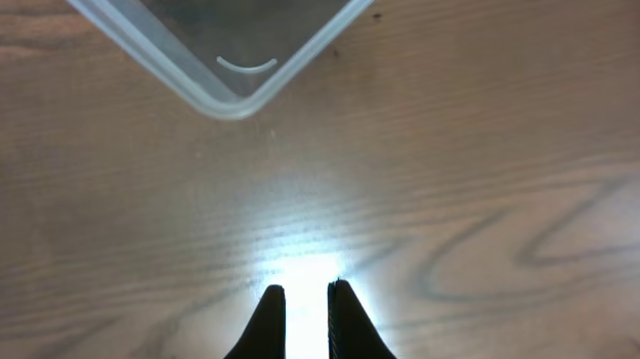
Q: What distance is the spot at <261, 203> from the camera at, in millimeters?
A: The spot at <261, 203> sits about 238 mm away.
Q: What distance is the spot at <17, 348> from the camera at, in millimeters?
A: The spot at <17, 348> sits about 228 mm away.
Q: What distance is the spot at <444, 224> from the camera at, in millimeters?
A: The spot at <444, 224> sits about 263 mm away.
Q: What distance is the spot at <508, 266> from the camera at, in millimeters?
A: The spot at <508, 266> sits about 279 mm away.
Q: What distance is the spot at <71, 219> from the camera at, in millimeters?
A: The spot at <71, 219> sits about 220 mm away.
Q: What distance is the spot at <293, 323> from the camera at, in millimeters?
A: The spot at <293, 323> sits about 257 mm away.
